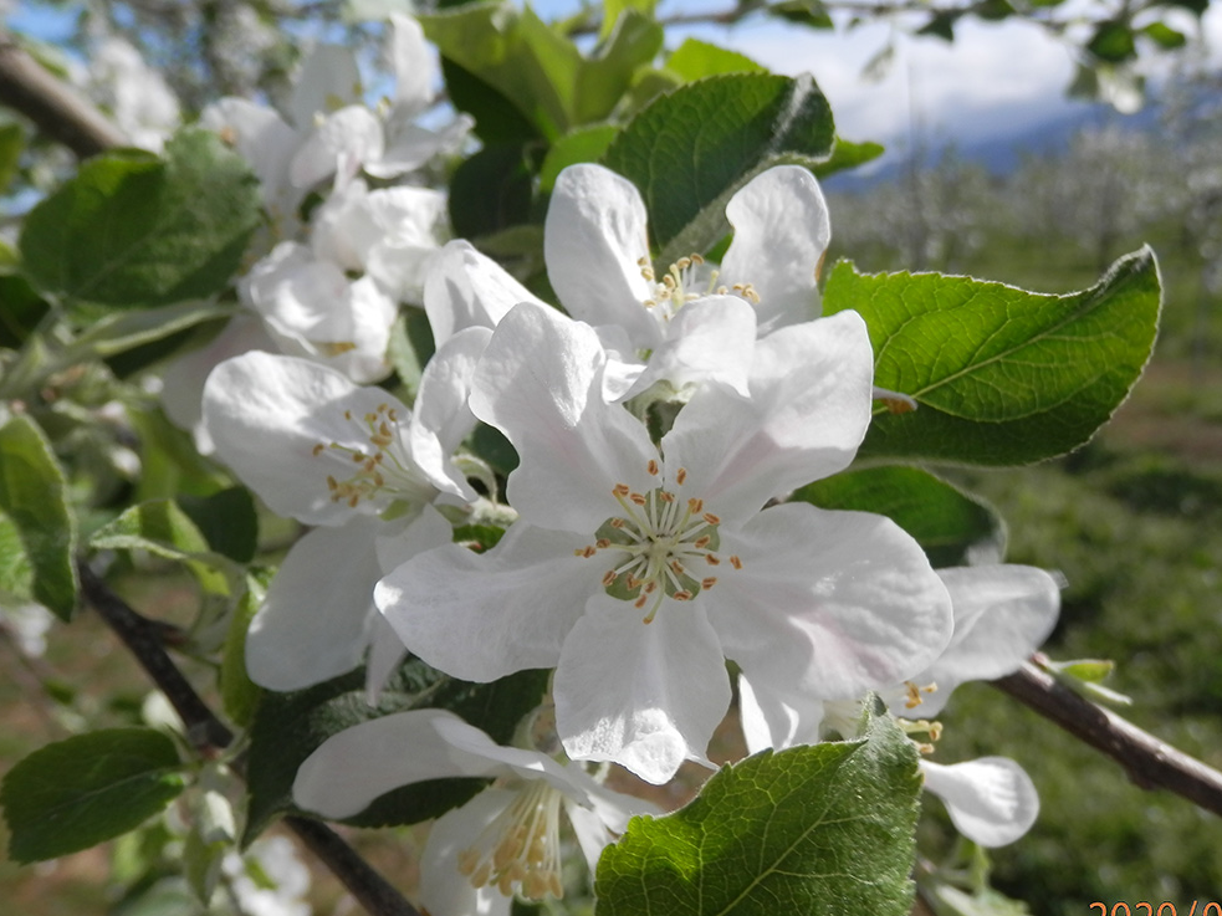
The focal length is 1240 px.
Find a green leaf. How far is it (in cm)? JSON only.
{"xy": [1001, 359], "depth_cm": 10.7}
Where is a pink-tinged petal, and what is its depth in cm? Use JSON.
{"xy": [826, 603], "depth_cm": 9.7}
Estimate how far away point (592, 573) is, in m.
0.104
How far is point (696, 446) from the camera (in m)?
0.099
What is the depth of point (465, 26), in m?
0.146
